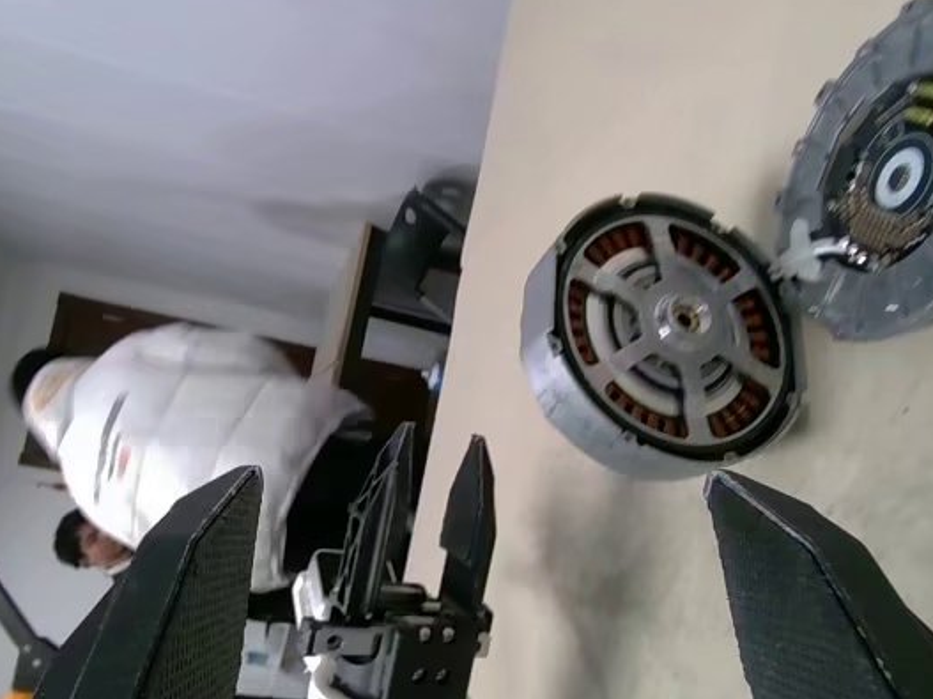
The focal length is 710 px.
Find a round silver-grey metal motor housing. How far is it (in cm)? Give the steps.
Pixel: (664, 358)
Edge pixels: (536, 397), (771, 280)
Apparent span = √((771 - 536)² + (397 - 280)²) = 263 px
Real span ≈ 7.9 cm
Distance = focal length × real span / apparent span = 710 × 7.9 / 263 = 21.3 cm
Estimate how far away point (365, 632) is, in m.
0.254
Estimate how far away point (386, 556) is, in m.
0.262
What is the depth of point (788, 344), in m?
0.204
